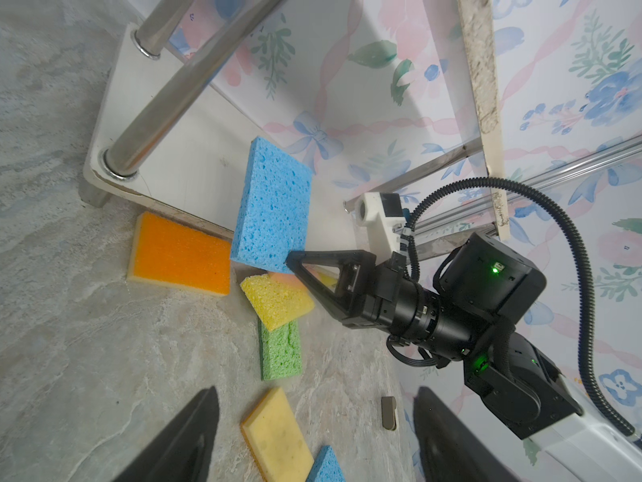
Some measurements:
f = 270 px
How much do the fingers need to go left or right to get in line with the tan-yellow sponge @ 280,300 in mm?

left 48

Is the blue sponge @ 272,223 to the gripper's left or to its right?

left

If we only count the gripper's forward direction, how far is the tan-yellow sponge @ 280,300 from the fingertips in mm?

263

How far away along the pointing direction is the blue sponge @ 272,223 from the gripper fingertips in mm?

184

